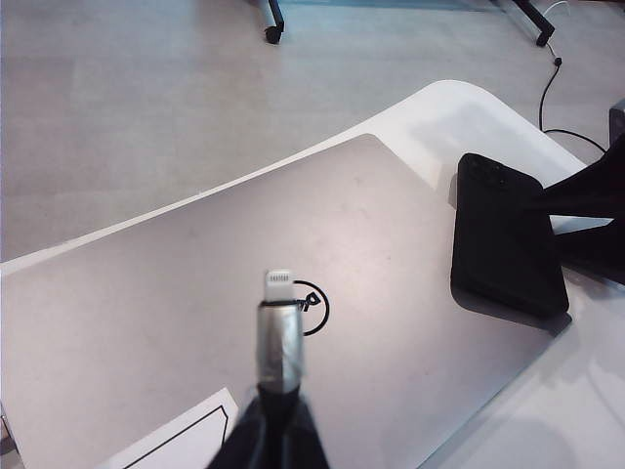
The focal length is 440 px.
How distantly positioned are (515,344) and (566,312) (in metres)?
0.08

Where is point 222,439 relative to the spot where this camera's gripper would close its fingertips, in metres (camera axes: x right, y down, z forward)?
(-0.043, 0.069, 0.140)

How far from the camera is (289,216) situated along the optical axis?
334mm

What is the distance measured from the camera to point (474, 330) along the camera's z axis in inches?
11.76

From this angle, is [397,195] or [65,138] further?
[65,138]

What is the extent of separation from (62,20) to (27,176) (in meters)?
0.82

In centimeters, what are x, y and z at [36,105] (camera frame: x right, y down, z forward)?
(-87.6, -40.3, 137.1)

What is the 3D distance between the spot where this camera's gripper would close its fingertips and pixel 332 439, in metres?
0.17

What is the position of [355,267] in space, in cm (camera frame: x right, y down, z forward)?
(2.5, 2.2, 31.5)

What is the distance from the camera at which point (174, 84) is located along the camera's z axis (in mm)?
1532

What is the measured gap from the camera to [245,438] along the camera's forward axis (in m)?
0.08

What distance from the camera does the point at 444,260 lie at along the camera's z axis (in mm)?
331

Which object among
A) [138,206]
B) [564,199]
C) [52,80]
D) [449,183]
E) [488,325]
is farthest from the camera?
[52,80]

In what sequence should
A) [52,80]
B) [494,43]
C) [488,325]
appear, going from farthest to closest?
[494,43] → [52,80] → [488,325]

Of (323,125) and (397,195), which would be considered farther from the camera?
(323,125)

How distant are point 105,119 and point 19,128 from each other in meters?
0.24

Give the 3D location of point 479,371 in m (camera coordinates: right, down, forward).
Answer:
(0.100, 0.086, 0.281)

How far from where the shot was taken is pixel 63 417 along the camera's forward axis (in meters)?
0.23

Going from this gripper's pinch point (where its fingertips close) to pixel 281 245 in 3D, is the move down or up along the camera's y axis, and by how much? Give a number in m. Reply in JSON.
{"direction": "up", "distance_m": 0.031}

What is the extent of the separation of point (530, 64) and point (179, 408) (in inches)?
85.90

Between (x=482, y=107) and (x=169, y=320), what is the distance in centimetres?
40.3

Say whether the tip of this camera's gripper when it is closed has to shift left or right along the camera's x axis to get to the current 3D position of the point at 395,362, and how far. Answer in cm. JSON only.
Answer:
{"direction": "right", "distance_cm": 5.5}

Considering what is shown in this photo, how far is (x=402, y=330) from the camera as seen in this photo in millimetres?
290

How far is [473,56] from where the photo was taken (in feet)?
6.41

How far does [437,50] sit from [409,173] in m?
1.78

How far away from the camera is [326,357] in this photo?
10.68 inches

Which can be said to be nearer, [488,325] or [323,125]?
[488,325]
